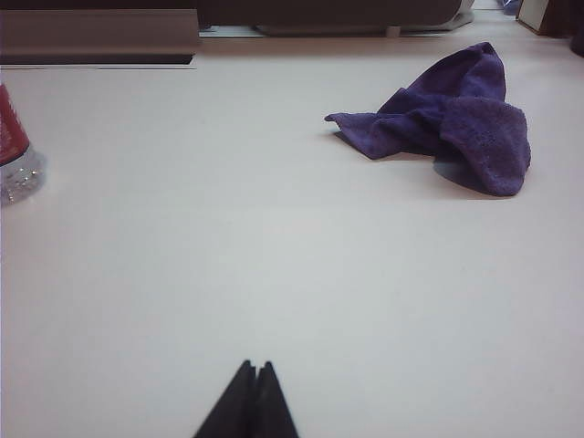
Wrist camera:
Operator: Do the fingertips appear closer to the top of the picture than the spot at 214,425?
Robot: Yes.
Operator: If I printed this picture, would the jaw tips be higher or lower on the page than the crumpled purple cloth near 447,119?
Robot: Lower.
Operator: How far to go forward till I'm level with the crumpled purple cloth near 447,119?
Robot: 28.9 cm.
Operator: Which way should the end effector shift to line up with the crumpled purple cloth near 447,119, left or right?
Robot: Right.
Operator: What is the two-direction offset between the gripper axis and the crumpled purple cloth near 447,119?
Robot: Right: 13.2 cm, down: 3.4 cm.
